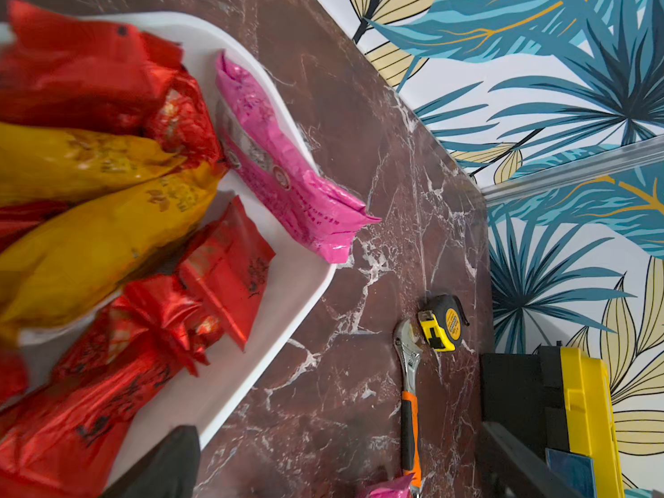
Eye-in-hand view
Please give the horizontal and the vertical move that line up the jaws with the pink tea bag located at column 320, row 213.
Left: 0.9 cm, up: 3.4 cm.
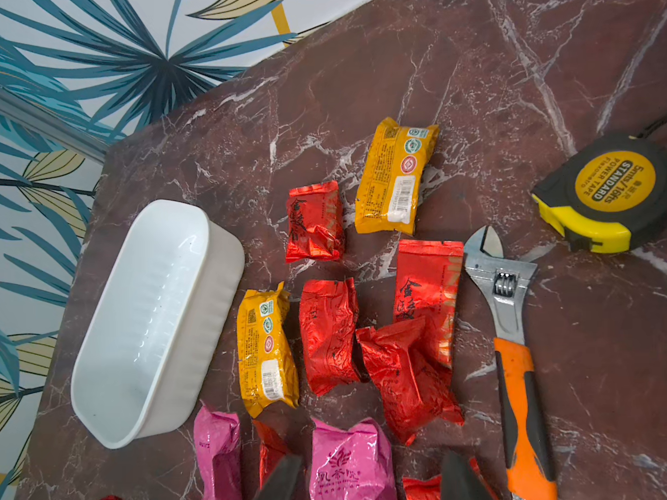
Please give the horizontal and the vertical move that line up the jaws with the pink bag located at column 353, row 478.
Left: 1.2 cm, down: 13.1 cm.
